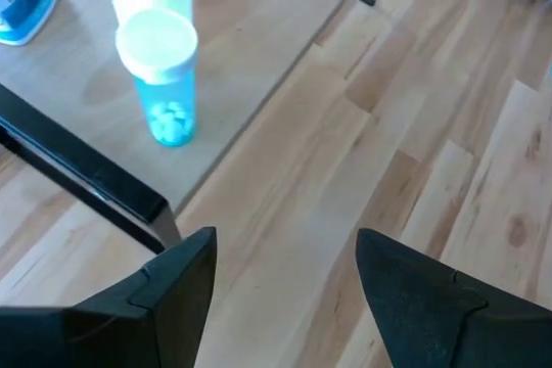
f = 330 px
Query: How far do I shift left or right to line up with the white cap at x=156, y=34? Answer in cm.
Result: 4.6 centimeters left, approximately.
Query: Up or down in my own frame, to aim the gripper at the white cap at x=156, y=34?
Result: It's up.
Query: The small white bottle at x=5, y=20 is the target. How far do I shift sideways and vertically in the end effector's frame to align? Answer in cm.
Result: Go 13.2 centimeters left and 7.6 centimeters up.
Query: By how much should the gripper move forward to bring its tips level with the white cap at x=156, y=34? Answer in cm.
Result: Looks like 2.4 centimeters.
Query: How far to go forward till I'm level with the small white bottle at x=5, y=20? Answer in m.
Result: Around 0.075 meters forward.
